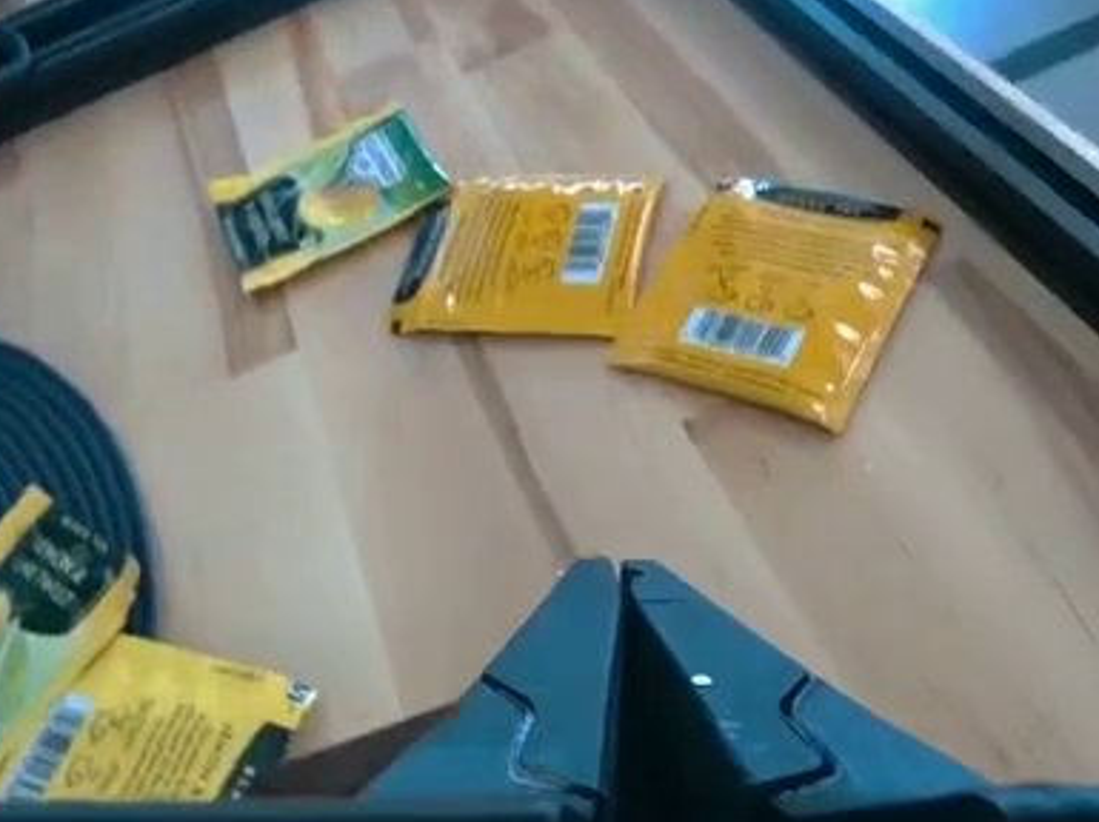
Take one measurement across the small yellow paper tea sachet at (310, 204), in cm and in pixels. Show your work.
Actual size ~ 7.5 cm
Edges: (227, 240), (429, 155)
Apparent size = sqrt((429 - 227)**2 + (240 - 155)**2) = 219 px
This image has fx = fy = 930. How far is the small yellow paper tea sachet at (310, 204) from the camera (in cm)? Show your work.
Depth = focal length * actual size / apparent size = 930 * 7.5 / 219 = 31.8 cm
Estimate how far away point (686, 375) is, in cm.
23.7
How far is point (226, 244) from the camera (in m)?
0.32
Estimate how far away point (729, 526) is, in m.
0.21
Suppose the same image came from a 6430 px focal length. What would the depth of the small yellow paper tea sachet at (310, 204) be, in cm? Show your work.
Depth = focal length * actual size / apparent size = 6430 * 7.5 / 219 = 220.2 cm
